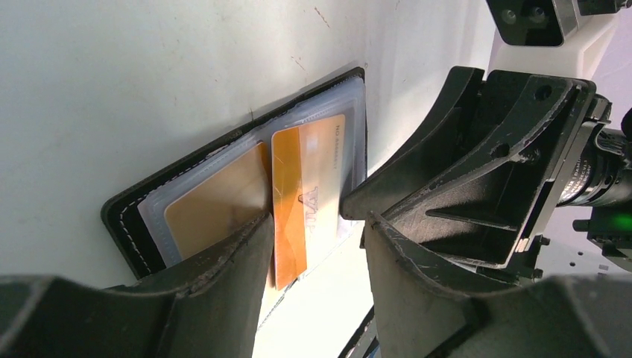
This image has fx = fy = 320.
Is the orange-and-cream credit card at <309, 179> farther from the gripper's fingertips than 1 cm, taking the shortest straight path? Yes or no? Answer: Yes.
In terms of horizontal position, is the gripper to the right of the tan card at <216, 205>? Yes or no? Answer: Yes.
